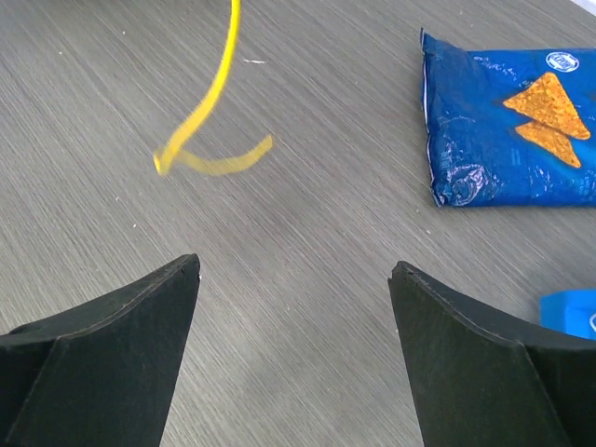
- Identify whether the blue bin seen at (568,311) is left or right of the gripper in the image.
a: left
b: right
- b
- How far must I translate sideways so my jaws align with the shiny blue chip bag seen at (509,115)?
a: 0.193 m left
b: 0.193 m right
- b
